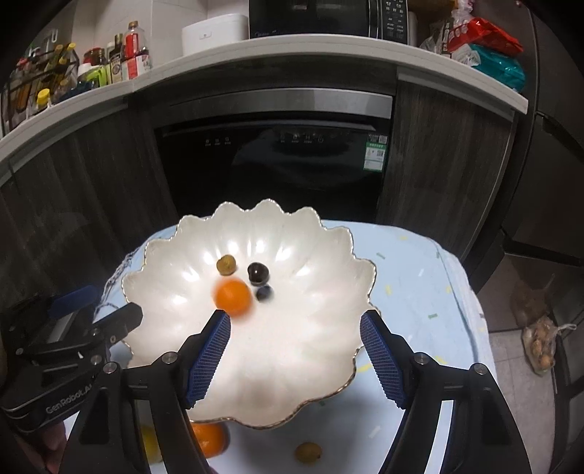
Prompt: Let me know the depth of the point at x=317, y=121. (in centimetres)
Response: 40.3 cm

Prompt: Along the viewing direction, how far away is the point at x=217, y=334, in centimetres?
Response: 9.6 cm

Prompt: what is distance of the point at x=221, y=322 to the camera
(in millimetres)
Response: 101 mm

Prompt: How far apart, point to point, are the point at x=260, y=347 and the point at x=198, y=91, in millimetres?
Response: 518 mm

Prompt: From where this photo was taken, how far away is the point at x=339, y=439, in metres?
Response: 0.150 m

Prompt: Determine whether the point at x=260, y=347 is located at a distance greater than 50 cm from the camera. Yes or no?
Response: no

